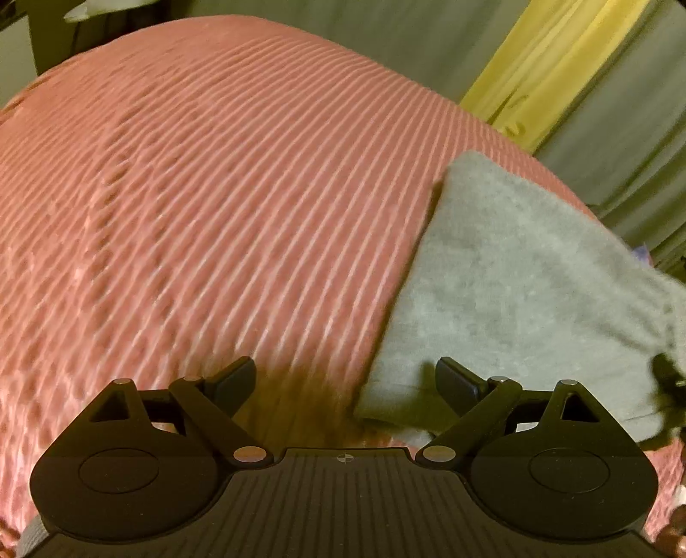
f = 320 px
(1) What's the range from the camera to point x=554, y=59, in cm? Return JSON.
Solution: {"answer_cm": 67.5}
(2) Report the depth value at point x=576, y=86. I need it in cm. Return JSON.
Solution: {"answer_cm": 70.3}
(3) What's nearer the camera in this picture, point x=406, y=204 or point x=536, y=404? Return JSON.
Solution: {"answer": "point x=536, y=404"}
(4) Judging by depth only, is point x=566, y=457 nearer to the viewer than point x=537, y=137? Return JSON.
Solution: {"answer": true}
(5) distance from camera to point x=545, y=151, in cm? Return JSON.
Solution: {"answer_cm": 95.0}
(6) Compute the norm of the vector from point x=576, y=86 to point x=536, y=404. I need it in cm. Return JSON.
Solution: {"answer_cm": 120.6}
